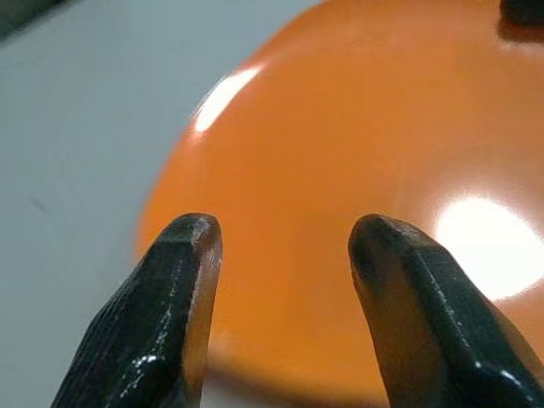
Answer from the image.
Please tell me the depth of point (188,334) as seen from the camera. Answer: 66 millimeters.
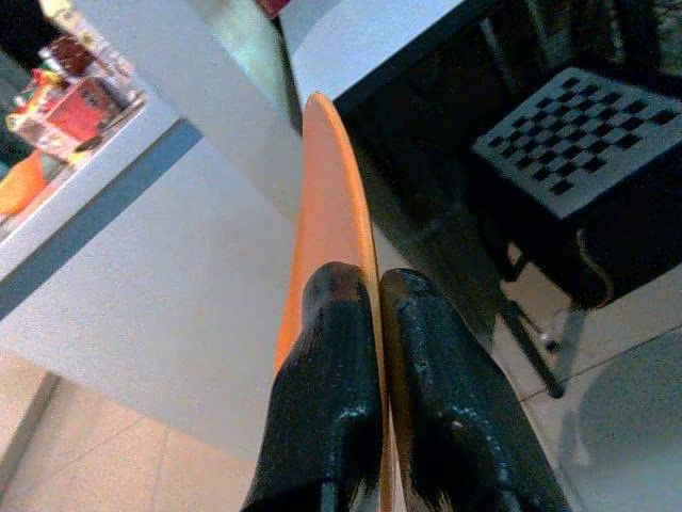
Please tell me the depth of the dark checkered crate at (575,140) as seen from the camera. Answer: 846 millimeters.
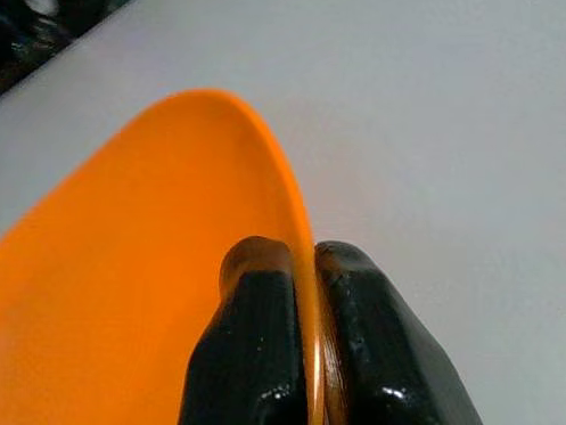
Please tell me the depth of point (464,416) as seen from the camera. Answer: 61 millimeters.
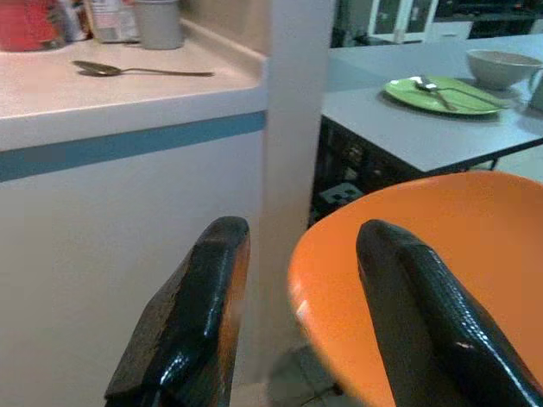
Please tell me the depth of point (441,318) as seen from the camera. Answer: 61 millimeters.
